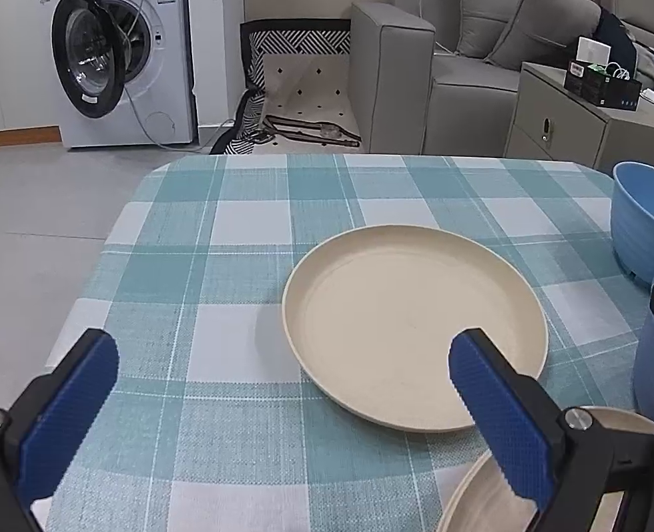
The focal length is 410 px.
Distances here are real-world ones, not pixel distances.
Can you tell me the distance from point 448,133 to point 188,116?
97.6cm

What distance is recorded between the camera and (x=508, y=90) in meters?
1.212

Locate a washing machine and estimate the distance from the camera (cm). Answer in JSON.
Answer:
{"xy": [120, 51], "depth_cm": 102.4}

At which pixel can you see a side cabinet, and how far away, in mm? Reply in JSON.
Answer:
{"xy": [587, 118], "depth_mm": 740}

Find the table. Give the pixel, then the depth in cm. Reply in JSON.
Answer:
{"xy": [220, 438], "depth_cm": 22.9}

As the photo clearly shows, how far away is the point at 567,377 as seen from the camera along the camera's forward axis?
0.884ft

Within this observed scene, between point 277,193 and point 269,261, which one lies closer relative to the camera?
point 269,261

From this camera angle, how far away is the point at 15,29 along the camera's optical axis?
3.750 ft

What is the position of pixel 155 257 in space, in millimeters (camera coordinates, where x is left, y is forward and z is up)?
(156, 350, 5)

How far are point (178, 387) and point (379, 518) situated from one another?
0.152 metres

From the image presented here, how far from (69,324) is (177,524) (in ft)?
0.599

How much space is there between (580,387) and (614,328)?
88 millimetres

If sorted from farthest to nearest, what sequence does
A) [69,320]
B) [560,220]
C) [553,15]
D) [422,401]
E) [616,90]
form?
[553,15]
[616,90]
[560,220]
[69,320]
[422,401]

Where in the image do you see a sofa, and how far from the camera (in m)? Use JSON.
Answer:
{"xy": [454, 65], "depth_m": 1.381}

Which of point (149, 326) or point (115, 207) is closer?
point (149, 326)

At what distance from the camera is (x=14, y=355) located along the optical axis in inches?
28.96

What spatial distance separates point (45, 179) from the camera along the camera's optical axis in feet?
4.303

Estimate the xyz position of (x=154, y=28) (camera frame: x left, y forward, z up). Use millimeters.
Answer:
(607, 1187, 841)

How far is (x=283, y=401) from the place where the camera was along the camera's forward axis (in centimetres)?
25.4

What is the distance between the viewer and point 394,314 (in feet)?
1.030

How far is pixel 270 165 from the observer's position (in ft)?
1.609
